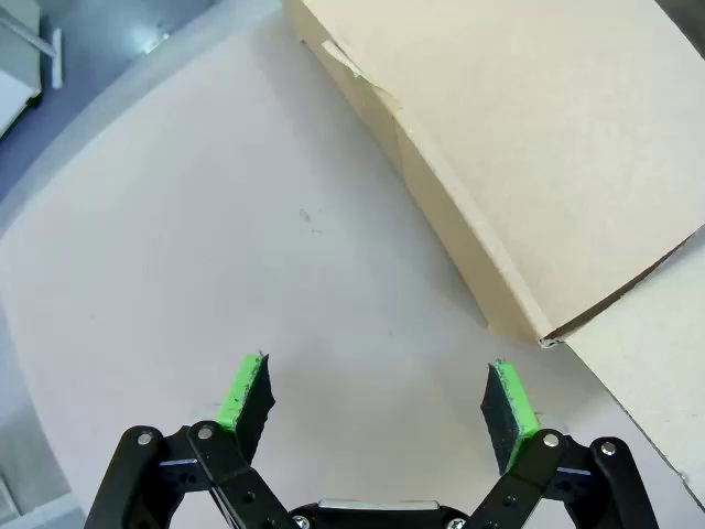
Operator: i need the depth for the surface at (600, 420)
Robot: That's 8.3 inches.
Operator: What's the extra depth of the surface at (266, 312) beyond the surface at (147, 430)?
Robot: 6.2 inches, approximately.
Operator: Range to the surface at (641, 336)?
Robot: About 4.5 inches.
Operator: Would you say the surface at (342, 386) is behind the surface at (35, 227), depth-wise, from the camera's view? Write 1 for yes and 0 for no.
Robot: 0
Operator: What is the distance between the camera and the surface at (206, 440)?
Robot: 3.7 inches.
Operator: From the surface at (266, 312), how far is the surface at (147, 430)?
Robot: About 6.3 inches, straight-line.
